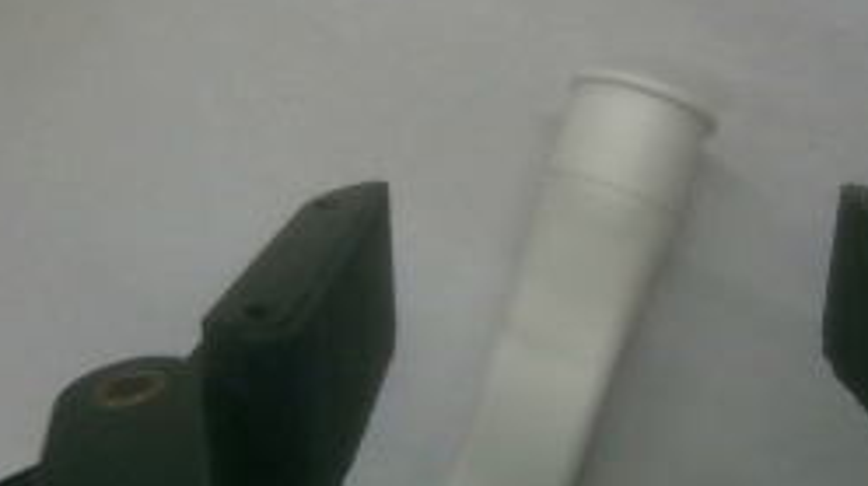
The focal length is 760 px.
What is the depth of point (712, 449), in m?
0.14
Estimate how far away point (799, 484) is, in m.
0.13
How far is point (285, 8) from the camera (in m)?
0.17
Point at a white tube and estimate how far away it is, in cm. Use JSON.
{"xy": [638, 127], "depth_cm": 12.8}
